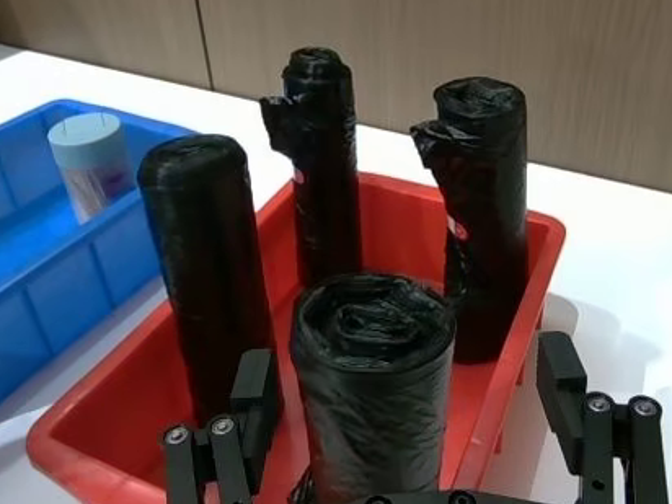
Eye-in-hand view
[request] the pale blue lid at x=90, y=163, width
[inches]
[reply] Around 1.8in across.
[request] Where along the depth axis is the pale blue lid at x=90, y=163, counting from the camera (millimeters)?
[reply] The pale blue lid at x=90, y=163 sits about 449mm away.
